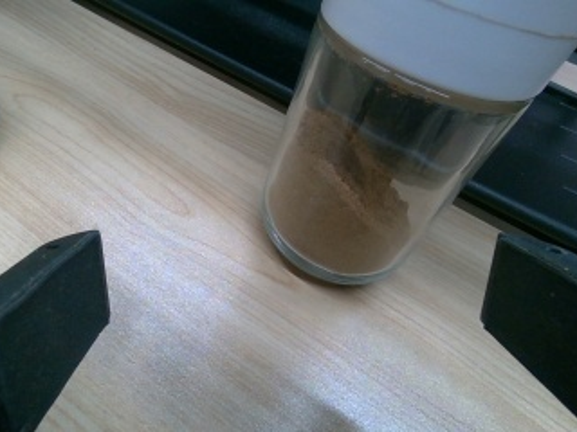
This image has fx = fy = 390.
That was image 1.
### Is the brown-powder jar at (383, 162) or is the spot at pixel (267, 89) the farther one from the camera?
the spot at pixel (267, 89)

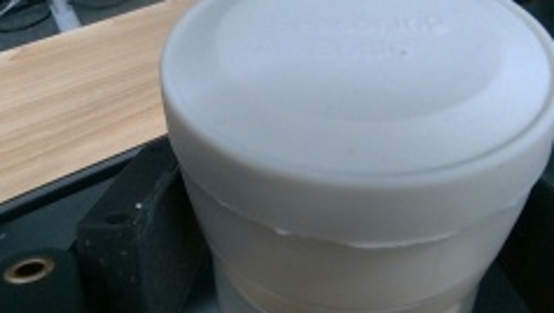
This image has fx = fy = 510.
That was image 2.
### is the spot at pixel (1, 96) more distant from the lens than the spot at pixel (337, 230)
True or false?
true

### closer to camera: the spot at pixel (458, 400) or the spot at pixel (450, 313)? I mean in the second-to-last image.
the spot at pixel (458, 400)

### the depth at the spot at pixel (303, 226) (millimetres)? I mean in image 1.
130 mm

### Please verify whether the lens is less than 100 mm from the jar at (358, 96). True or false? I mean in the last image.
true

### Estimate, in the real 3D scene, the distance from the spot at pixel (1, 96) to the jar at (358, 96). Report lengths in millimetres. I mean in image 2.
323 mm

